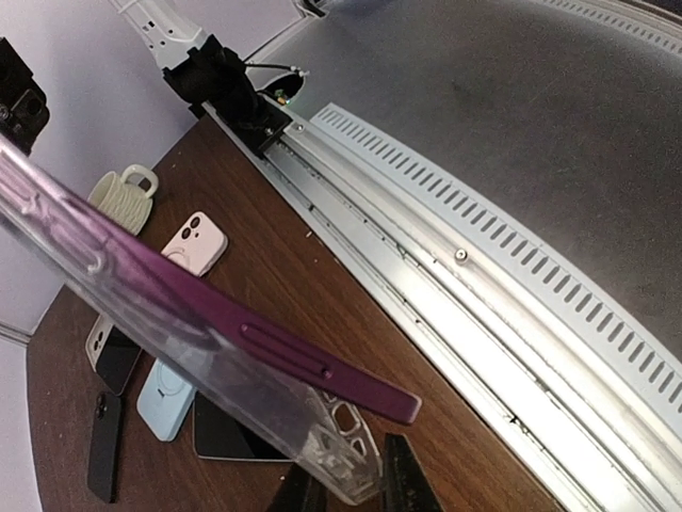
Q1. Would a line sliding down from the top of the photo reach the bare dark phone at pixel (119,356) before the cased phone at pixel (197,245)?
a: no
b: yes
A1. a

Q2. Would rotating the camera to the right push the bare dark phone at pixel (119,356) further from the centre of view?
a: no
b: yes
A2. b

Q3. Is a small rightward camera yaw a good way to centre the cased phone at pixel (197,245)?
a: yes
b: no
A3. b

